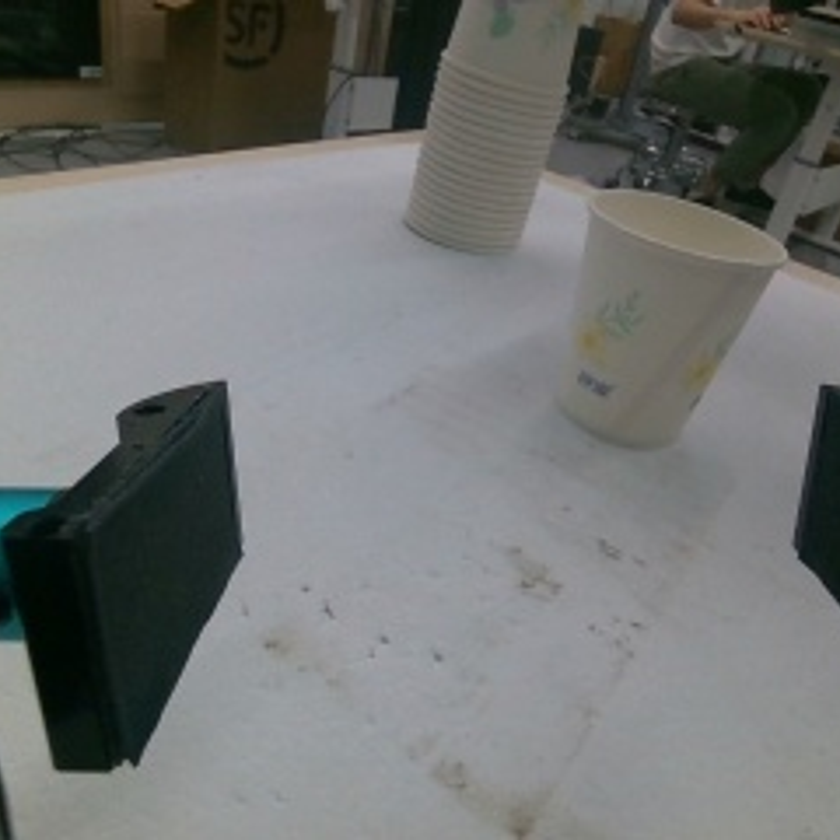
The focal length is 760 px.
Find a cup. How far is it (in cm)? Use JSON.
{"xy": [680, 264], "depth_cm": 24.7}
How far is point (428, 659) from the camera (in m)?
0.189
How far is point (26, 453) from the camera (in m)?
0.223
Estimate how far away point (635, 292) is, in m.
0.259
